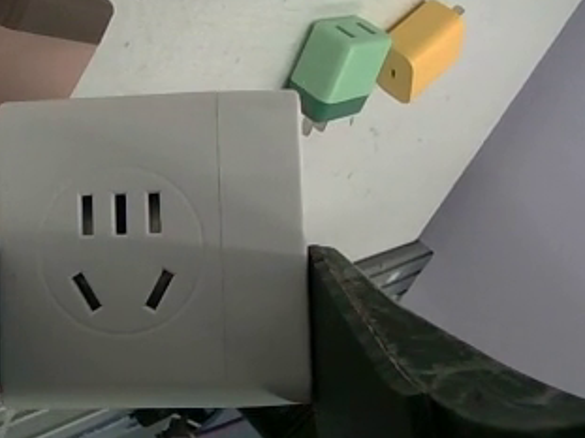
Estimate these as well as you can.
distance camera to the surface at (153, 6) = 10.5 inches.
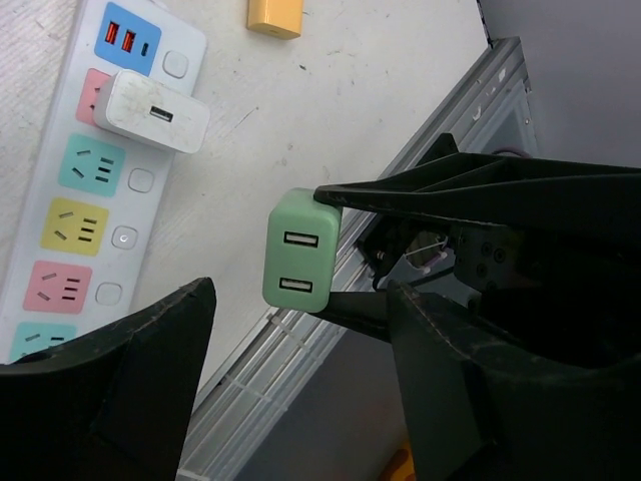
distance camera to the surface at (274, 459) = 18.4 inches.
